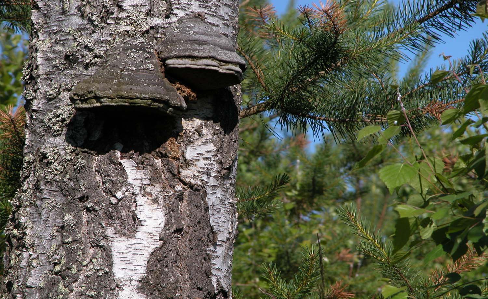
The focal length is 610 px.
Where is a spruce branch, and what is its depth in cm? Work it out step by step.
Location: (374, 247)
Endpoints: (341, 207), (413, 293)
Size in the image = √((413 - 341)² + (293 - 207)²) = 112 px
True size ≈ 20.0 cm
Depth = focal length × true size / size in the image = 610 × 20.0 / 112 = 108.9 cm
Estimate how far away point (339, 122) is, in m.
1.18
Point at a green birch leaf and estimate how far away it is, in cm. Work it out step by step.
Location: (397, 175)
Endpoints: (380, 178), (416, 169)
Size in the image = √((416 - 380)² + (178 - 169)²) = 37 px
True size ≈ 4.7 cm
Depth = focal length × true size / size in the image = 610 × 4.7 / 37 = 77.5 cm
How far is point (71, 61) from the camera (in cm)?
81.9
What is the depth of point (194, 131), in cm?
84.7
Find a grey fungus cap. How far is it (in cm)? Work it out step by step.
Location: (128, 81)
Endpoints: (79, 82), (169, 81)
Size in the image = √((169 - 79)² + (82 - 81)²) = 90 px
True size ≈ 11.0 cm
Depth = focal length × true size / size in the image = 610 × 11.0 / 90 = 74.6 cm
